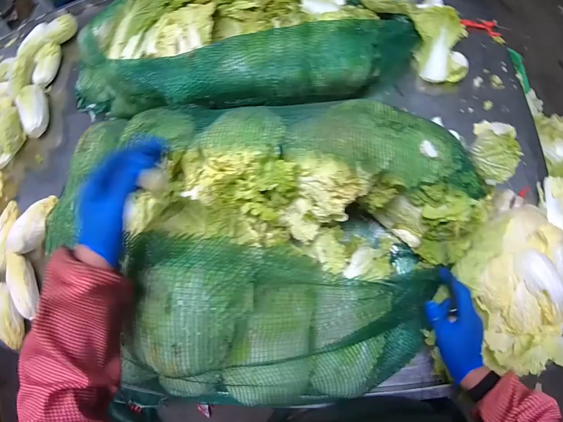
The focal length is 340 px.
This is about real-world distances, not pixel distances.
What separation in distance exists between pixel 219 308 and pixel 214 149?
21.1 centimetres

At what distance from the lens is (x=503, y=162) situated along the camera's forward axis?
406 mm

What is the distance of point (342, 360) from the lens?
432 mm

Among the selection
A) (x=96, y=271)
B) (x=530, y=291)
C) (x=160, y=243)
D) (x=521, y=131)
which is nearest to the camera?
(x=96, y=271)

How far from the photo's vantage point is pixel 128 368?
17.37 inches

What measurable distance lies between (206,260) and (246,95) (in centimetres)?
32.0

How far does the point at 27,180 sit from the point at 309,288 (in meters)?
0.877

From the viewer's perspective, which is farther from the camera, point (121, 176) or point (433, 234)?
point (433, 234)

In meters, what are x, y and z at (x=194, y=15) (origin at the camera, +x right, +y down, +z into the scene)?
(-0.166, -0.353, 0.540)

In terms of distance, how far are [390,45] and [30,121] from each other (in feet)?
3.042

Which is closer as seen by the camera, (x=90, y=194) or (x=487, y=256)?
(x=90, y=194)

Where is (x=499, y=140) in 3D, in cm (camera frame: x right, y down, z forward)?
(29.9, -9.6, 39.8)

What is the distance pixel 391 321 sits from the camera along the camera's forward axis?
0.446 m

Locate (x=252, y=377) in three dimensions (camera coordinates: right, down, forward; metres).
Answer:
(-0.040, 0.213, 0.403)

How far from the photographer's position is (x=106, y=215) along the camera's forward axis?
11.55 inches

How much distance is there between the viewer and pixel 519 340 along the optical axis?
1.418 feet

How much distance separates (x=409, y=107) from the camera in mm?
628

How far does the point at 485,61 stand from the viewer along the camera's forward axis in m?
0.615

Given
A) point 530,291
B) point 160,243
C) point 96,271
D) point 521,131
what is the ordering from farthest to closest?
point 521,131 → point 530,291 → point 160,243 → point 96,271

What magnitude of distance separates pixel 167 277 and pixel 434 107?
0.575m

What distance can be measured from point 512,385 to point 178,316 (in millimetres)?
418

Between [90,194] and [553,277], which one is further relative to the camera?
[553,277]

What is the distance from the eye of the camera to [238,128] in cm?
46.6
